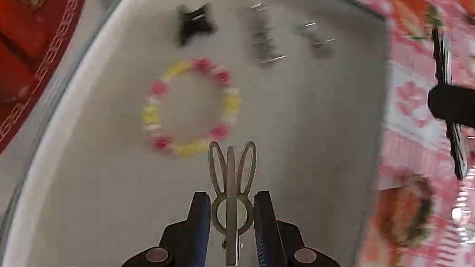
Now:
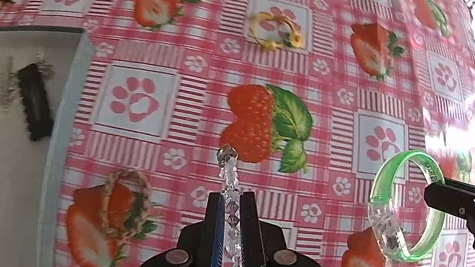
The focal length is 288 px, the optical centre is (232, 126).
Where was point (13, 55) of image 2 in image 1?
[263, 7]
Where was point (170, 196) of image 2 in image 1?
[442, 205]
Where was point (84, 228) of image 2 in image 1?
[369, 237]
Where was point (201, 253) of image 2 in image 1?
on the gripper
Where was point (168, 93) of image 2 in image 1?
hidden
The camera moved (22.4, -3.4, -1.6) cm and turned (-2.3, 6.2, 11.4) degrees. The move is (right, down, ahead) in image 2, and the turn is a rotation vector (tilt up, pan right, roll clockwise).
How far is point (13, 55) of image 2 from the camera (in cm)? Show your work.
In image 1: (263, 7)
Lens distortion: too large to triangulate
Depth ≈ 24.4 cm
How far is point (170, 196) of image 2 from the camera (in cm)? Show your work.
In image 1: (442, 205)
Lens distortion: too large to triangulate
Depth ≈ 23.5 cm
